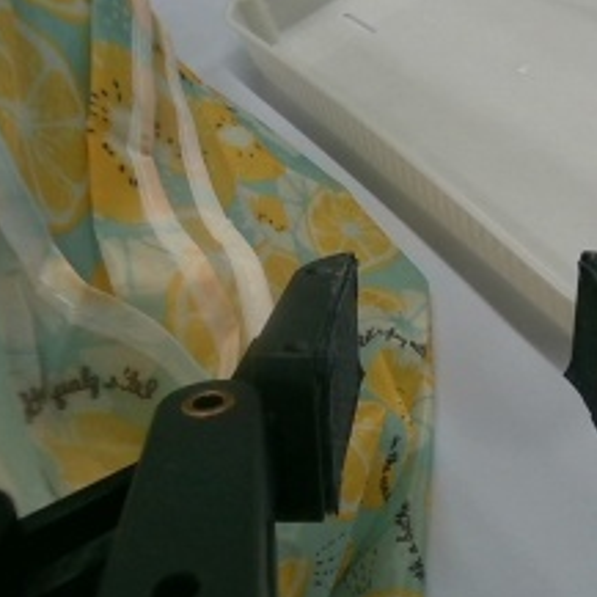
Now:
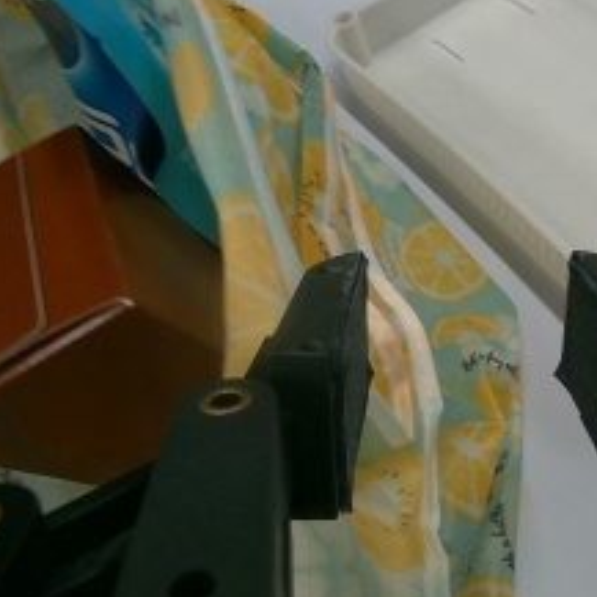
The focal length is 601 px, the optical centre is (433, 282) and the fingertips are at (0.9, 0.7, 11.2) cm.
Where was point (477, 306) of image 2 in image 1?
[382, 280]
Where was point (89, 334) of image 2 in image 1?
out of view
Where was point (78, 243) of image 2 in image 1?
out of view
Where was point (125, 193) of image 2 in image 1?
out of view
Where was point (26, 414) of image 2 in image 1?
out of view
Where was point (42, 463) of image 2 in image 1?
out of view
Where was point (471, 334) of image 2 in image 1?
[371, 308]
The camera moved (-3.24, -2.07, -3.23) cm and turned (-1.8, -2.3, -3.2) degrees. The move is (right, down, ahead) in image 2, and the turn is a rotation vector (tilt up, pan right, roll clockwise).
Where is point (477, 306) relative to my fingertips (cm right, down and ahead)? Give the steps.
In image 1: (382, 280)
Lens distortion: small
With the camera's turn undone = (382, 280) rotated by (1.8, 2.3, 3.2) degrees = (407, 259)
Shift in x = 407 - 477 = -70 px
Pixels from centre = 407 - 433 = -26 px
Depth = (focal length * move right - pixels from centre * move ahead) / shift = (601 * (-3.24) - (-26) * (-3.23)) / (-70) = (-1947.24 - 83.98) / (-70) = -2031.22 / (-70) = 29.0 cm
Right of the camera = (x - centre x) * depth / focal length = (477 - 433) * 29.0 / 601 = 2.1 cm
Down from the camera = (y - centre y) * depth / focal length = (306 - 282) * 29.0 / 601 = 1.2 cm
From the fingertips = (right, down, depth) - fingertips = (2.1, 1.2, 29.0) - (0.9, 0.7, 11.2) = (1.2, 0.5, 17.8) cm
Between the fingers? no
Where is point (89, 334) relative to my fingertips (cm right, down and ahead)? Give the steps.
In image 1: out of view, so can't triangulate
Estimated depth ~ 10.8 cm
Right of the camera = (x - centre x) * depth / focal length = (89 - 433) * 10.8 / 601 = -6.2 cm
Down from the camera = (y - centre y) * depth / focal length = (334 - 282) * 10.8 / 601 = 0.9 cm
From the fingertips = (right, down, depth) - fingertips = (-6.2, 0.9, 10.8) - (0.9, 0.7, 11.2) = (-7.1, 0.2, -0.4) cm
Between the fingers? no
